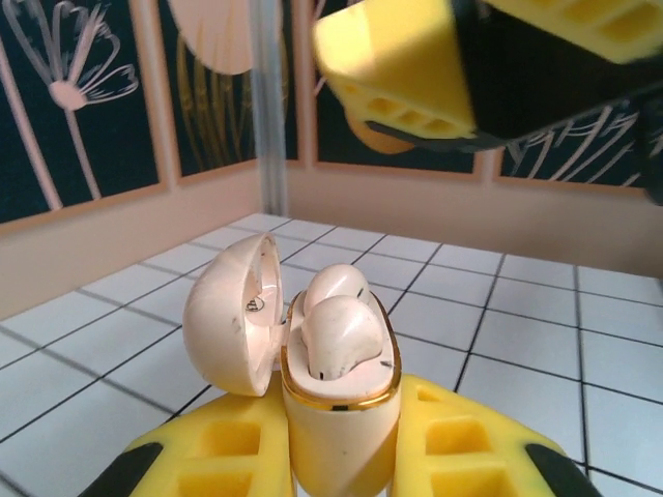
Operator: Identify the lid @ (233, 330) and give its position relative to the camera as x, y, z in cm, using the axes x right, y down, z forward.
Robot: [-1.5, 1.2, 6.4]
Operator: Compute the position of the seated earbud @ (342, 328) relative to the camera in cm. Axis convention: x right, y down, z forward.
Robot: [0.2, 1.3, 6.9]
